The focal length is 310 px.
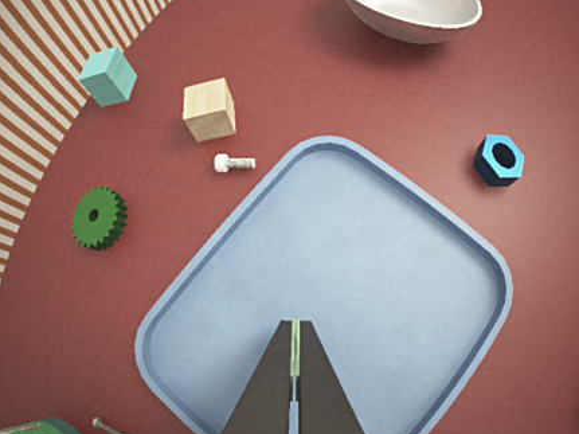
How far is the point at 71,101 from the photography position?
0.43 m

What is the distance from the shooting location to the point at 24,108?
33.8 centimetres

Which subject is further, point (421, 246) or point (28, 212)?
point (28, 212)

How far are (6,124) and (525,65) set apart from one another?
667 mm

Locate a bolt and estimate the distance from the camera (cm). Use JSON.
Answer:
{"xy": [227, 164], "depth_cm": 19.6}

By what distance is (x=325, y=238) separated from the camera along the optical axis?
17.9 centimetres

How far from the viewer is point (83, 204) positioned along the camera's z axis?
0.19m

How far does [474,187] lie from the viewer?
18.5 centimetres

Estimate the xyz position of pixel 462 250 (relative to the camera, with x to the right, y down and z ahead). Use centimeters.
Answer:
(10.6, 2.0, 16.9)

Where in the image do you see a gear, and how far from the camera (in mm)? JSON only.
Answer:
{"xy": [106, 221], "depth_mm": 185}

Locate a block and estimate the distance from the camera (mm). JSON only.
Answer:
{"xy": [208, 110], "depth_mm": 186}

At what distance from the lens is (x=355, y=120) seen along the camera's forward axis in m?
0.21

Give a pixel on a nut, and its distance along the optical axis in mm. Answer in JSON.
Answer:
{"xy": [504, 155], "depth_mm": 183}

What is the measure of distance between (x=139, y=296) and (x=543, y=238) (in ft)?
0.92

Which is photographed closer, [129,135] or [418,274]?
[418,274]

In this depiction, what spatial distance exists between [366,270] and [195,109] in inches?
5.75

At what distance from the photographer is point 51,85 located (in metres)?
0.37

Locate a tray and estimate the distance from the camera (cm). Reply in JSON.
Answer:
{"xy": [343, 274], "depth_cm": 17.2}

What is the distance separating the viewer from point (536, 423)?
0.419 ft

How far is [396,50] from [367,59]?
32mm

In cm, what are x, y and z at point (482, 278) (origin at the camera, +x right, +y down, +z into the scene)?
(11.9, 3.8, 16.3)
